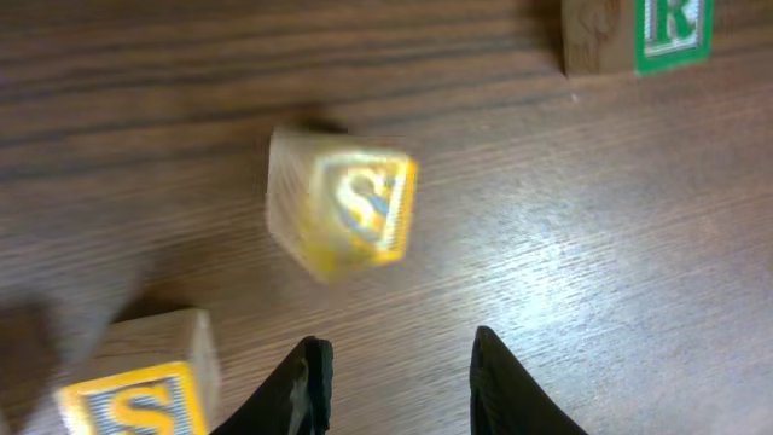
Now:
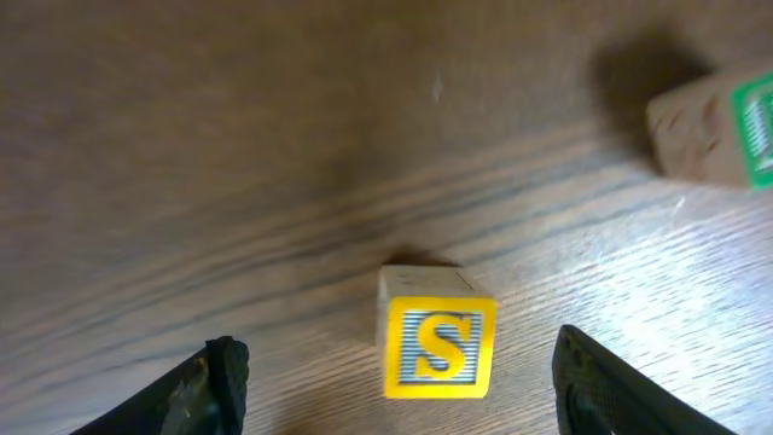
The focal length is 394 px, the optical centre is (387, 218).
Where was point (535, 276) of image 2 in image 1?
[441, 149]
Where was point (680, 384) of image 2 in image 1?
[547, 273]
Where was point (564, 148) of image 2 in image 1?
[484, 21]
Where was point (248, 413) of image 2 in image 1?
[106, 262]
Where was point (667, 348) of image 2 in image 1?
[542, 238]
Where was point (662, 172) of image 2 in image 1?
[564, 69]
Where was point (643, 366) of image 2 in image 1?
[521, 253]
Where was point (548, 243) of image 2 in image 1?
[456, 117]
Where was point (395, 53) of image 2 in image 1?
out of view
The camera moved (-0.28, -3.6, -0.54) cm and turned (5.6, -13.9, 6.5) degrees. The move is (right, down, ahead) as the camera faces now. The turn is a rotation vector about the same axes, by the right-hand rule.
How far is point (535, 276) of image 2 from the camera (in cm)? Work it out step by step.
Match in image 1: (441, 149)
Lens distortion: small
Without the rotation = (441, 149) rotated by (-5.6, 13.9, -6.5) degrees = (536, 174)
Disparity in y = 174 − 276 = -102 px
Pixels from centre = 174 − 218 = -44 px
Depth = (focal length × move down − pixels from centre × move ahead) ÷ disparity = (394 × (-3.6) − (-44) × (-0.54)) ÷ (-102) = (-1418.4 − 23.76) ÷ (-102) = -1442.16 ÷ (-102) = 14.1 cm
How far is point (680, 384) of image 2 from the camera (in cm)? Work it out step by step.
Match in image 1: (547, 273)
Lens distortion: small
Without the rotation = (547, 273) rotated by (-5.6, 13.9, -6.5) degrees = (686, 297)
Disparity in y = 297 − 384 = -87 px
Pixels from centre = 297 − 218 = 79 px
Depth = (focal length × move down − pixels from centre × move ahead) ÷ disparity = (394 × (-3.6) − 79 × (-0.54)) ÷ (-87) = (-1418.4 − (-42.66)) ÷ (-87) = -1375.74 ÷ (-87) = 15.8 cm
